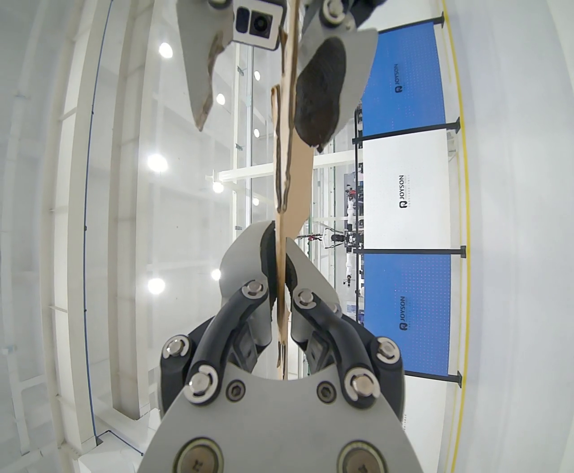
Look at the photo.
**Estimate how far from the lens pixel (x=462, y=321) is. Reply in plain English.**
Pixel (x=462, y=321) is at a depth of 214 centimetres.

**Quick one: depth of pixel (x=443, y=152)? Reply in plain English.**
From the viewpoint of this photo, pixel (x=443, y=152) is 227 centimetres away.

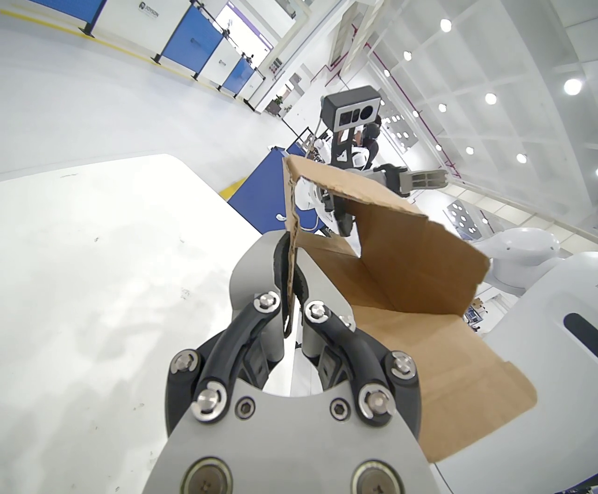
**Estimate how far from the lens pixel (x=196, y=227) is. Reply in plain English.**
Pixel (x=196, y=227) is at a depth of 56 centimetres.

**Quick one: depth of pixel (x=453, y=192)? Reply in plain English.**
From the viewpoint of this photo, pixel (x=453, y=192) is 655 centimetres away.

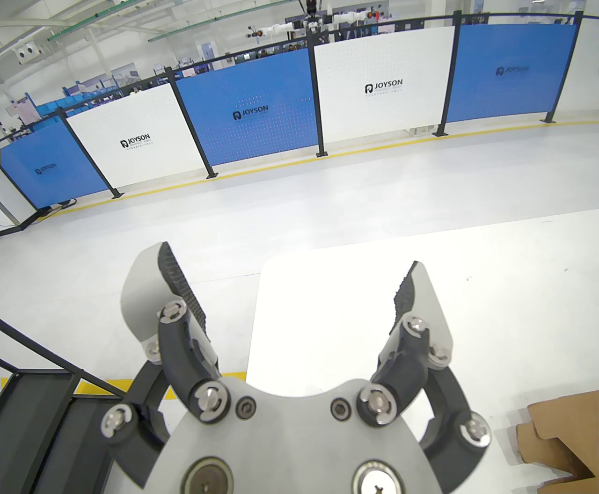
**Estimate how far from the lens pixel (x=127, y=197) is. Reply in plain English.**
Pixel (x=127, y=197) is at a depth of 282 centimetres.

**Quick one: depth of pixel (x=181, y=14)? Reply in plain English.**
From the viewpoint of this photo, pixel (x=181, y=14) is 377 centimetres away.

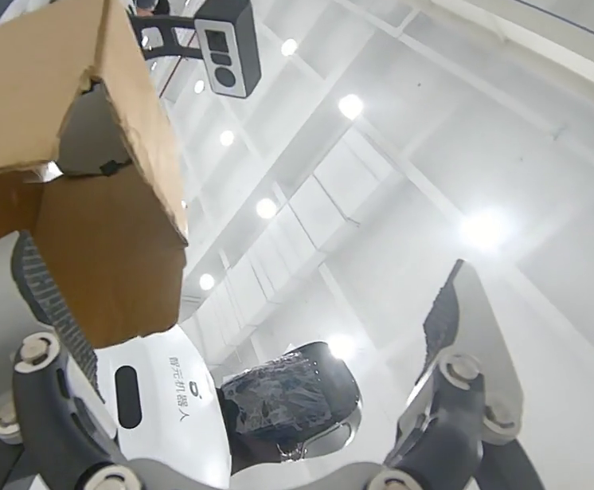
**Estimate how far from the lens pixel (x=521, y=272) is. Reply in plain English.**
Pixel (x=521, y=272) is at a depth of 504 centimetres.

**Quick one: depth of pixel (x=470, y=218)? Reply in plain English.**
From the viewpoint of this photo, pixel (x=470, y=218) is 545 centimetres away.

